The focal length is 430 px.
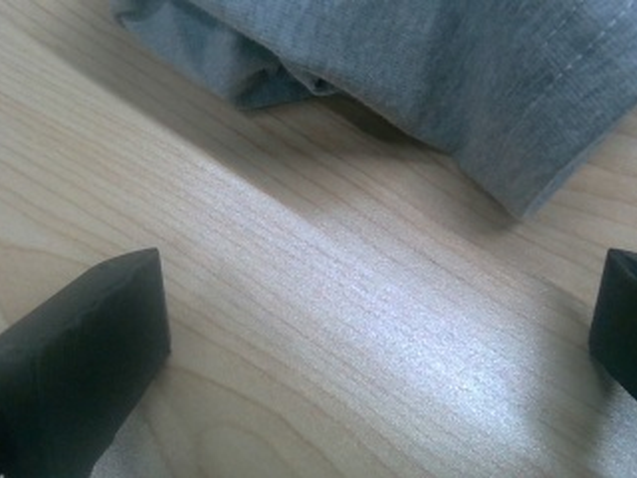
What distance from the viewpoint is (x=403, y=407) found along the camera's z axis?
0.296ft

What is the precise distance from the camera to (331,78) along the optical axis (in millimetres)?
95

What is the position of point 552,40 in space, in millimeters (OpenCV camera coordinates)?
(42, -36, 75)

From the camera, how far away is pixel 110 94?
0.434 ft

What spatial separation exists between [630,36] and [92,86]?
13.7cm

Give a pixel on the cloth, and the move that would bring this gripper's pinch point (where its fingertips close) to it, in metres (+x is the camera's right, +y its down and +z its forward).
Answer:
(476,68), offset (0.020, -0.044, -0.019)

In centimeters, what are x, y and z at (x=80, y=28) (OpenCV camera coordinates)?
(-7.8, -7.0, 14.6)

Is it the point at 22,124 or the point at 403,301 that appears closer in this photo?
the point at 403,301

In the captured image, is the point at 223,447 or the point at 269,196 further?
the point at 269,196

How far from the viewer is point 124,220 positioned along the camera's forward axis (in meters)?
0.113

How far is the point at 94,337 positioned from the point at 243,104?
0.257 feet

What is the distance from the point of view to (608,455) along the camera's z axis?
8.4cm

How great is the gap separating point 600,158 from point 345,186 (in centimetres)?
7.1

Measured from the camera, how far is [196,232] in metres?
0.111

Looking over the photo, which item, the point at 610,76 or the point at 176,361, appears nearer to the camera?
the point at 610,76

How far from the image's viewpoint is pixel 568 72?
0.246 ft

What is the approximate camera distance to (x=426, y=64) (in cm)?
9.8

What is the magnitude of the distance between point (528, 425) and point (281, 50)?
93mm
